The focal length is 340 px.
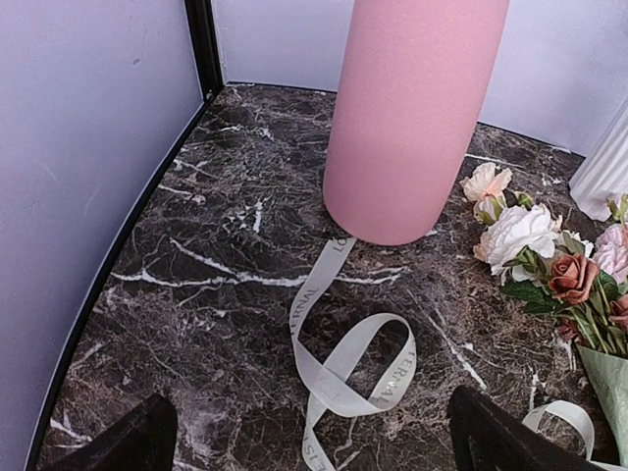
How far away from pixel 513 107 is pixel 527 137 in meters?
0.053

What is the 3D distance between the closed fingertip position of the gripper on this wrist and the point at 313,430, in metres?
0.165

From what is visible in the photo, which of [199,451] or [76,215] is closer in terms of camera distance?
[199,451]

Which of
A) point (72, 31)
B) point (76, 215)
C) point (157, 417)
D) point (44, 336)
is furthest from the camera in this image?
point (76, 215)

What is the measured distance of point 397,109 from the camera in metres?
0.201

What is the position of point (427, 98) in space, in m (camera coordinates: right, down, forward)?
(0.075, -0.085, 0.187)

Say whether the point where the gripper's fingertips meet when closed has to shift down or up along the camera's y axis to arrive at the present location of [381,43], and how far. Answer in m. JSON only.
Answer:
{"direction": "up", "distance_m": 0.169}

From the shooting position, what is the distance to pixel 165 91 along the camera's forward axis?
415 mm

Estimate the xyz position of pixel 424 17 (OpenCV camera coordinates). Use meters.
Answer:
(0.065, -0.119, 0.148)

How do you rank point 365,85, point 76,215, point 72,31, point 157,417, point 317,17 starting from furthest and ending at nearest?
point 317,17, point 76,215, point 72,31, point 365,85, point 157,417

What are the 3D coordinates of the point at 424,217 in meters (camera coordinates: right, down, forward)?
(0.105, -0.017, 0.284)

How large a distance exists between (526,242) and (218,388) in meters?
0.282

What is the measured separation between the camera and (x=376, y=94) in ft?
0.664

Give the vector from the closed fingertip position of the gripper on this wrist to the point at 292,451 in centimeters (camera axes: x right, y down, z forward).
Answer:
(-1.2, 10.8, 12.5)

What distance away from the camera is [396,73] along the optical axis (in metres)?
0.182

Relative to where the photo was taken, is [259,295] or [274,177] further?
[274,177]

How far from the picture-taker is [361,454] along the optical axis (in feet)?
0.710

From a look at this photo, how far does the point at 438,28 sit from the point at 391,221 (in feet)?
0.543

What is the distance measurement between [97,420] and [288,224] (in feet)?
0.854

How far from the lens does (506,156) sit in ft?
1.342

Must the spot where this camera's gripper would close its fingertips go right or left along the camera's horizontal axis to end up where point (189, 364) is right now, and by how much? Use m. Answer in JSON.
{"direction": "left", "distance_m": 0.098}

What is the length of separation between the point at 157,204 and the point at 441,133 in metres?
0.295

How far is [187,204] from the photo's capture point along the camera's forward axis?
34.9 centimetres

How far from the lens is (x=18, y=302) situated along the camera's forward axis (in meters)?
0.226

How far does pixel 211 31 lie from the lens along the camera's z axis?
0.438 m

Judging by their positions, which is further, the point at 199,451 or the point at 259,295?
the point at 259,295

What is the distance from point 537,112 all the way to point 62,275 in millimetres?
679
